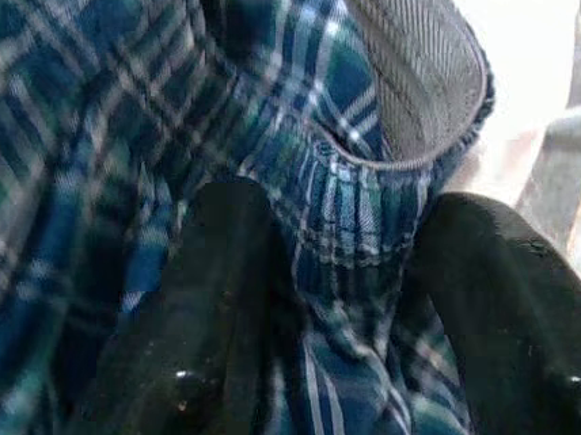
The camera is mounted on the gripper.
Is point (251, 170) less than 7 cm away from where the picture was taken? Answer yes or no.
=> no
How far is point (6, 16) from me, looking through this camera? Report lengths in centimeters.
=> 8.3 cm
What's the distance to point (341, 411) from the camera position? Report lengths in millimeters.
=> 90 mm
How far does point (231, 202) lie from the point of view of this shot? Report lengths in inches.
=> 3.5 in
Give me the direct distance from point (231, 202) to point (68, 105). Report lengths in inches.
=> 1.2 in
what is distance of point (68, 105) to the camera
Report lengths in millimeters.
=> 89 mm
